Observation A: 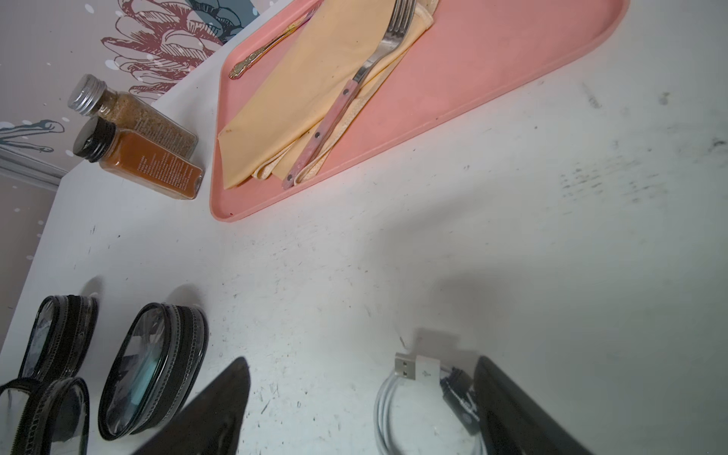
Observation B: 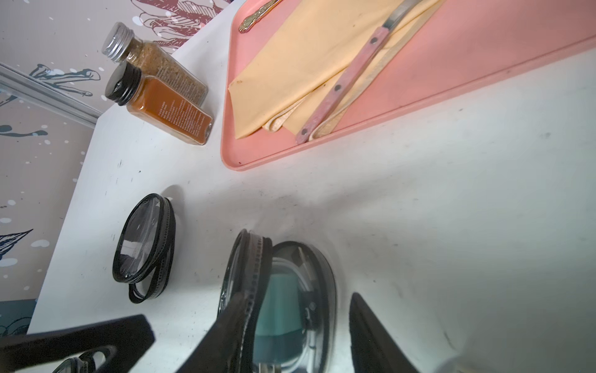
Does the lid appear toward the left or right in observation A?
Left

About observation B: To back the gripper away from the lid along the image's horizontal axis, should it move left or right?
Right

